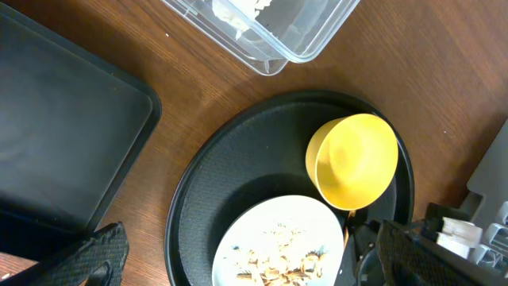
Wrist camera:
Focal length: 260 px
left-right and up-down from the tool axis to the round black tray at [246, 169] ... 10 mm left, 97 mm down
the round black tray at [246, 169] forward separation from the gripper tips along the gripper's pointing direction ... 202 mm
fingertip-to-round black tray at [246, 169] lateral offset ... 10 mm left
